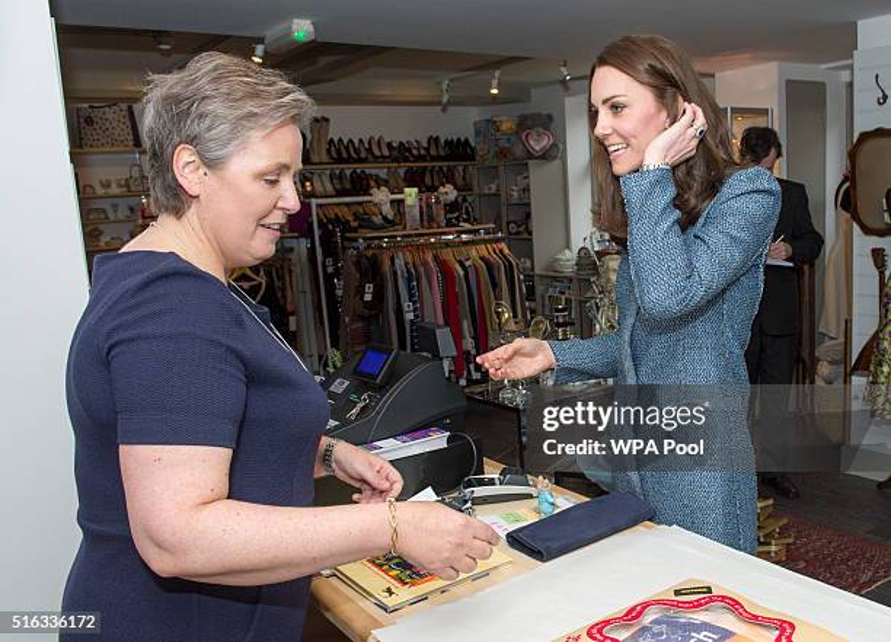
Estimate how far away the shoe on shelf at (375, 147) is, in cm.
812.9
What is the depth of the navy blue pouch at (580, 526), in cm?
141.3
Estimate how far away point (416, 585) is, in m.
1.297
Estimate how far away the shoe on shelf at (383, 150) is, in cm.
819.9
